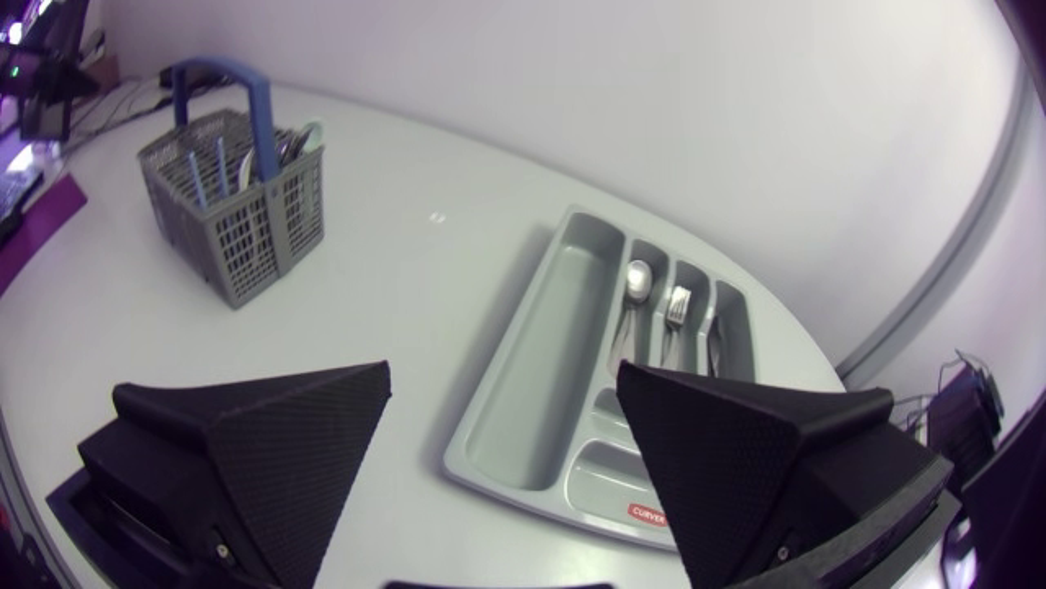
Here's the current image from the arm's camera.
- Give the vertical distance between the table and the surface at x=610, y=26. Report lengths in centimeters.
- 28.6 cm
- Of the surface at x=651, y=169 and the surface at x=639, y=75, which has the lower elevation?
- The surface at x=651, y=169
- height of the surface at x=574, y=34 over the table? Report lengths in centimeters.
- 25.0 cm
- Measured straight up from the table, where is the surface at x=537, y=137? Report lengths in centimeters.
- 4.6 cm
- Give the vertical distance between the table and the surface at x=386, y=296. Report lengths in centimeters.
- 0.0 cm
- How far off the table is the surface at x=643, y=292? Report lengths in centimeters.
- 1.9 cm
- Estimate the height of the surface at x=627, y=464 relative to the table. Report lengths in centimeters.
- 2.4 cm
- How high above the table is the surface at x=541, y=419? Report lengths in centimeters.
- 0.0 cm
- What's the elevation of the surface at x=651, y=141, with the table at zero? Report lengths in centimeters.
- 12.4 cm
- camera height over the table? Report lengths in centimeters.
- 29.1 cm
